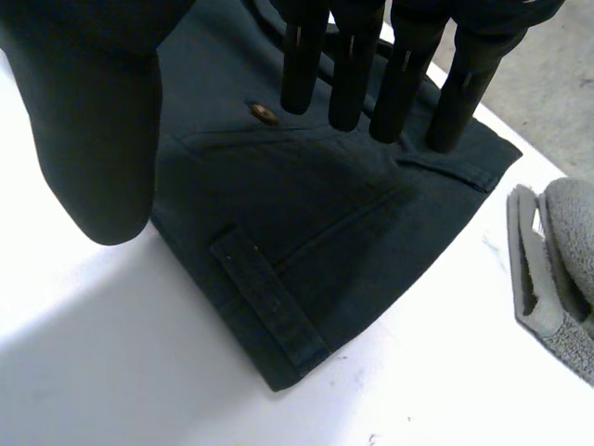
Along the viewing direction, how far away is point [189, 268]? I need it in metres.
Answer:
0.155 m
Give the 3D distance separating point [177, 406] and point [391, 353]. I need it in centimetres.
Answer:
10.5 cm
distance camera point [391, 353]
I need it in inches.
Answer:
7.1 in
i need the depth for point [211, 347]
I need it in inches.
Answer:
5.5 in
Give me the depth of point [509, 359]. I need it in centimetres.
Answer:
22.2 cm
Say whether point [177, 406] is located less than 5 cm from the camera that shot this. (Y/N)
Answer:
N
